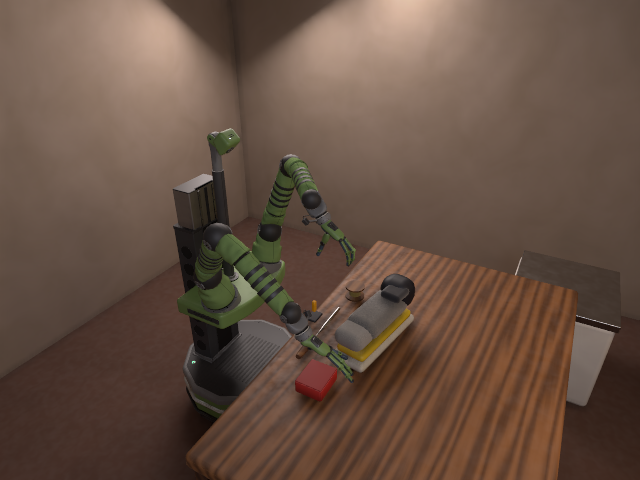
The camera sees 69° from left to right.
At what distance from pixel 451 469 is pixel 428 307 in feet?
2.664

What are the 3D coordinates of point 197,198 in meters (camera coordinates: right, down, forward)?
(-0.549, -0.186, 2.100)

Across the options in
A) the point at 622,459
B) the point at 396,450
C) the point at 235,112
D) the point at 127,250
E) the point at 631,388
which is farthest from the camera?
the point at 235,112

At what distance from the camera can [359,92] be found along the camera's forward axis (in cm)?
348.6

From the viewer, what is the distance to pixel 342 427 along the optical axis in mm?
1570

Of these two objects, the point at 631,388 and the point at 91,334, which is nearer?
the point at 631,388

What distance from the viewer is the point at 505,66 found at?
2.942 meters

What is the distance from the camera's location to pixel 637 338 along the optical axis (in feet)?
10.030

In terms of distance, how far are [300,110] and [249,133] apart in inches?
23.44

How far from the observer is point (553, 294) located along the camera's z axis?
2.228m

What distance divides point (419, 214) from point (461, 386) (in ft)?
6.915

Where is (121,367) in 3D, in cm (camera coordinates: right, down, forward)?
(-119.8, 76.9, 282.5)

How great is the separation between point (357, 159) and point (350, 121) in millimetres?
304

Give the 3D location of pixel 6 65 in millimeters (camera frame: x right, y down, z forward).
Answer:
(-1591, -886, 2377)

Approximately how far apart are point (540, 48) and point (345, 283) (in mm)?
1883

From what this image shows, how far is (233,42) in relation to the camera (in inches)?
150.37

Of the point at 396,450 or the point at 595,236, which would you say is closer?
the point at 396,450

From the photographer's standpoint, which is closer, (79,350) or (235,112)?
(79,350)

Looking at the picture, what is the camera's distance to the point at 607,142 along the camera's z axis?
285.2 centimetres

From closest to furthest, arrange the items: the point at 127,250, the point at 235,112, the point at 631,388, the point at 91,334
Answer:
1. the point at 631,388
2. the point at 91,334
3. the point at 127,250
4. the point at 235,112

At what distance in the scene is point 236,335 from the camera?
104.70 inches

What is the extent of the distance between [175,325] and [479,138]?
2.431m

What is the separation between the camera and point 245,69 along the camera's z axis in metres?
3.883
